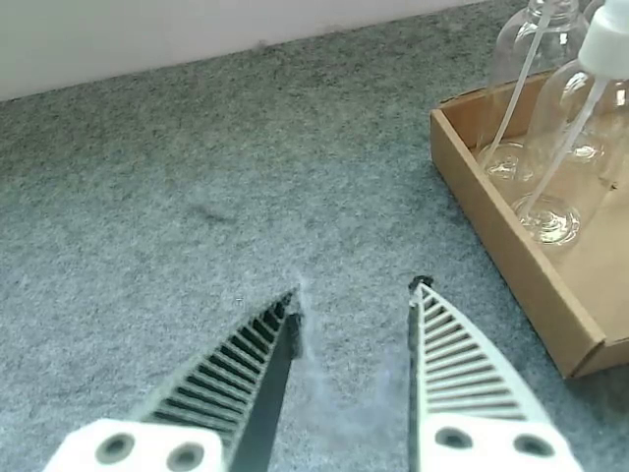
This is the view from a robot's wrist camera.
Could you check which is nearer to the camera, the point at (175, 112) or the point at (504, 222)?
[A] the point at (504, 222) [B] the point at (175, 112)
A
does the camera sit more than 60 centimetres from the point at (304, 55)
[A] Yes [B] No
B
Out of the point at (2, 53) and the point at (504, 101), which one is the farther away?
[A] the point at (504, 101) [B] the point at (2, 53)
B
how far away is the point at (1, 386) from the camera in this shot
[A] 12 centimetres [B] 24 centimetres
B
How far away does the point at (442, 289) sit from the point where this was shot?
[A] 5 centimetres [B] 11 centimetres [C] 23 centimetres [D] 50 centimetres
C
